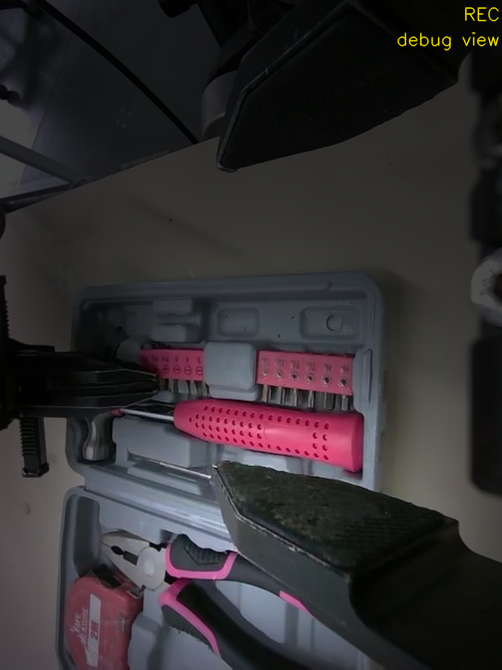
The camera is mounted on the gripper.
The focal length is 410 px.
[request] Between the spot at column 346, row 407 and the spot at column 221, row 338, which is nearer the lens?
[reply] spot at column 346, row 407
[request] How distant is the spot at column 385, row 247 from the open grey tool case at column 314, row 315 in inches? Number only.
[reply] 1.6
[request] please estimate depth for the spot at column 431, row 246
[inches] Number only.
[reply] 6.2
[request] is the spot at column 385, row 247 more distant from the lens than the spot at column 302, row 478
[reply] Yep.
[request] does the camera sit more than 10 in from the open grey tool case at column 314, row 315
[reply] Nope.
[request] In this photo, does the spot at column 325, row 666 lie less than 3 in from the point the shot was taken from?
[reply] Nope.
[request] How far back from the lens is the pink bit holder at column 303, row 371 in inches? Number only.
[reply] 6.9
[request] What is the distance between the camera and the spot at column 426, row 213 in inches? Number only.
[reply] 6.3
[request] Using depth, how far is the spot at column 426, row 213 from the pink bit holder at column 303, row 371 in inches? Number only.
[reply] 3.1
